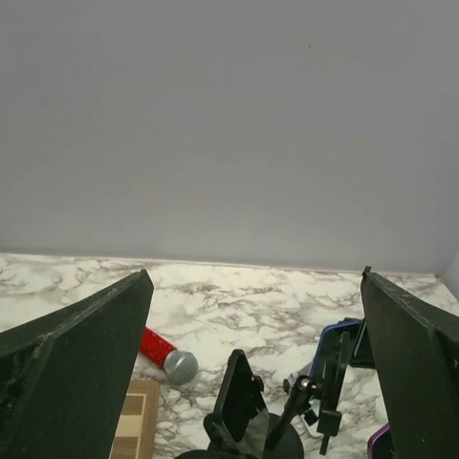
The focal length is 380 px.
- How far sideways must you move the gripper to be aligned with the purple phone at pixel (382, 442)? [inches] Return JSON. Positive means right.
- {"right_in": 5.5}
